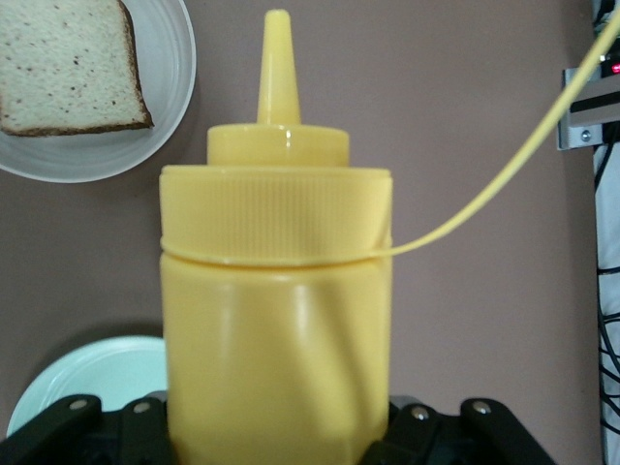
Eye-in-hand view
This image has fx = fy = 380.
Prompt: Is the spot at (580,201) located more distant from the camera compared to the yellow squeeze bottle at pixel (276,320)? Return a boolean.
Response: true

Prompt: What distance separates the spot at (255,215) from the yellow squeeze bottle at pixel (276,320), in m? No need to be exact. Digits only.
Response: 0.02

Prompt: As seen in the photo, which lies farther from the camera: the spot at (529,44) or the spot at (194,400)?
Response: spot at (529,44)

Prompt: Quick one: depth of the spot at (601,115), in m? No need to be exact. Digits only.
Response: 0.35

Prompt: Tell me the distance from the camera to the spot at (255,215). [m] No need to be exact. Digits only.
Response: 0.08

